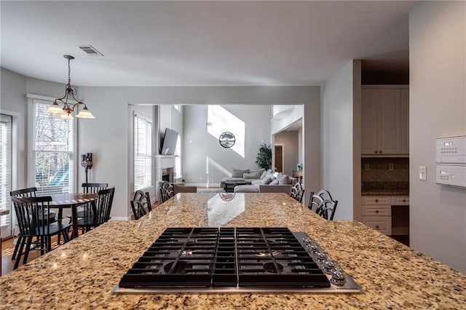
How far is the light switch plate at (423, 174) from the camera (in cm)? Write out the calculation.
Endpoints: (422, 165), (422, 180)
Actual size ≈ 12.9 cm
Size in pixels = 180 - 165 = 15 px
Focal length ≈ 240 px
Distance = focal length · actual size / size in pixels = 240 · 12.9 / 15 = 206.4 cm
